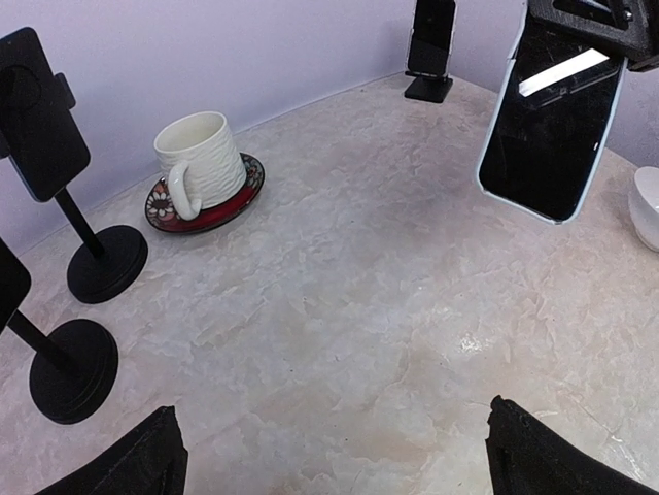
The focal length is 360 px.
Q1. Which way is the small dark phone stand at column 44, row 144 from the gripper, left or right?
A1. Left.

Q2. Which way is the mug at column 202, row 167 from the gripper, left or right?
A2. Left.

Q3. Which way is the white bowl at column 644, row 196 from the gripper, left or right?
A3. Right.

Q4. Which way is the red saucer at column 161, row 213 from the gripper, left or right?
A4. Left.

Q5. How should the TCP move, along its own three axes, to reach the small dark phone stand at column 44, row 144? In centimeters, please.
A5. 24.0 centimeters left; 6.3 centimeters up; 18.4 centimeters forward.

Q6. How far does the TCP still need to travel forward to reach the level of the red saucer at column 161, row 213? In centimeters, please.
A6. 33.2 centimeters.

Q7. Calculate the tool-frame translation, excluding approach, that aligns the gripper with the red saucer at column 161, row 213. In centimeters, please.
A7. 20.9 centimeters left; 5.8 centimeters down.

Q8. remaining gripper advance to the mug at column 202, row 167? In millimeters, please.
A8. 314 millimeters.

